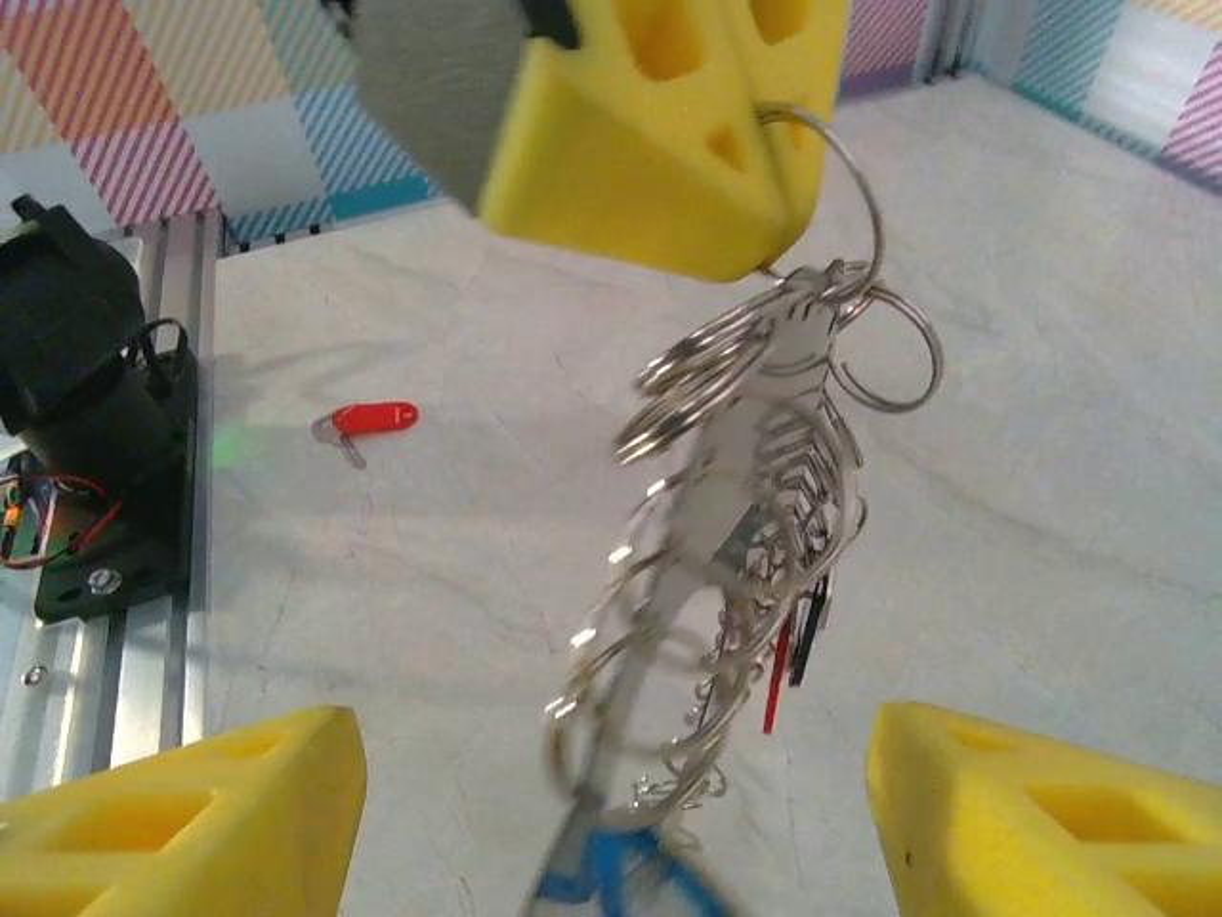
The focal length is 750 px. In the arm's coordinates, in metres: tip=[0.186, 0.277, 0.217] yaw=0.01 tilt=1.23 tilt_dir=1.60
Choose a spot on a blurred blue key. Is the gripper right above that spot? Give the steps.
Blurred blue key: pixel (613, 881)
Where the gripper would land: below the picture
Error right in the picture: about -0.009 m
Error up in the picture: about 0.038 m
Picture right, in the arm's axes = (cos(yaw), sin(yaw)) = (cos(0.01), sin(0.01)) = (1.000, 0.010)
Picture up, in the arm's axes = (-sin(yaw), cos(yaw)) = (-0.010, 1.000)
Move = error right * picture right + error up * picture up = -0.009 * (1.000, 0.010) + 0.038 * (-0.010, 1.000) = (-0.009, 0.038) m
Goal = tip + move = (0.186, 0.277) + (-0.009, 0.038) = (0.177, 0.315) m
Distance to move = sqrt((-0.009)^2 + 0.038^2) = 0.039 m
Lined up (within 0.02 m)? 0.039 >= 0.02, so no
